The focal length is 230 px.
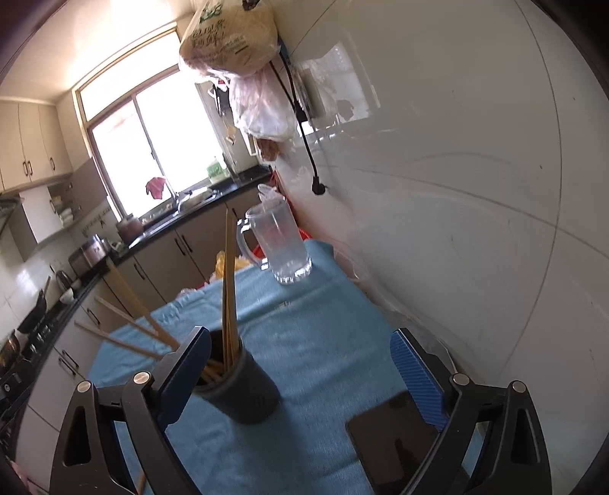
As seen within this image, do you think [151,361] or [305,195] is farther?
[305,195]

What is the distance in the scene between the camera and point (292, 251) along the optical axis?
1.429 ft

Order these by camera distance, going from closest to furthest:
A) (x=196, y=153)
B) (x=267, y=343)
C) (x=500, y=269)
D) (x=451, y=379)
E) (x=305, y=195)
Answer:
(x=451, y=379)
(x=500, y=269)
(x=267, y=343)
(x=305, y=195)
(x=196, y=153)

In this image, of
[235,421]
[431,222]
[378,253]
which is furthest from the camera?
[378,253]

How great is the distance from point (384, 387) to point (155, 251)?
1528 millimetres

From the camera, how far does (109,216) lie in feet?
5.06

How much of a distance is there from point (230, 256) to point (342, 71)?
0.34 meters

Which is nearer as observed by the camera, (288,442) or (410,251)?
(288,442)

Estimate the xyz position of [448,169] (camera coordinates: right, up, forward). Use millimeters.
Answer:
(169, 108, 212)

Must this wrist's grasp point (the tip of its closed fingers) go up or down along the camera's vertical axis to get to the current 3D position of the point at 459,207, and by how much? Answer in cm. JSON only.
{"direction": "up", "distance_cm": 10.3}

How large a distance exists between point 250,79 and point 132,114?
5.870 feet

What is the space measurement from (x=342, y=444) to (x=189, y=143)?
210.2 centimetres

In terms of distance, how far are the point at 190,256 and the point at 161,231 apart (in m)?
0.26

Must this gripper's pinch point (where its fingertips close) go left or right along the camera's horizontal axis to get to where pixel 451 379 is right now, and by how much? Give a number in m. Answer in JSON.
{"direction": "right", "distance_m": 0.054}

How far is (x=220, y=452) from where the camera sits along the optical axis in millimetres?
199

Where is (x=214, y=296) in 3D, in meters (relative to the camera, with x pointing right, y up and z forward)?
(-0.194, -0.076, 0.504)

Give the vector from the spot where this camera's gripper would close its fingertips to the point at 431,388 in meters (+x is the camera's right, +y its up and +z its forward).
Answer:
(0.046, -0.008, -0.064)

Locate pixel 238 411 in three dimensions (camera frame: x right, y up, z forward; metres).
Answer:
(-0.066, -0.159, 0.209)

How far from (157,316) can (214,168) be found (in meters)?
1.55

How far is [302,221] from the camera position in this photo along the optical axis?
116.9cm

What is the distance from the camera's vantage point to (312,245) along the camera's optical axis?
55.7cm

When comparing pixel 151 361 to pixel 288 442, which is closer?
pixel 288 442

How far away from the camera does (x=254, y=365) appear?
0.721ft

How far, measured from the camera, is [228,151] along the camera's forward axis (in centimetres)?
165.0

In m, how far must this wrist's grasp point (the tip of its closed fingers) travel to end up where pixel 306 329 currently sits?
0.22

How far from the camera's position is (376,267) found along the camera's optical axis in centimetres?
55.7

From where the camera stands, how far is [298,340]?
32.5cm
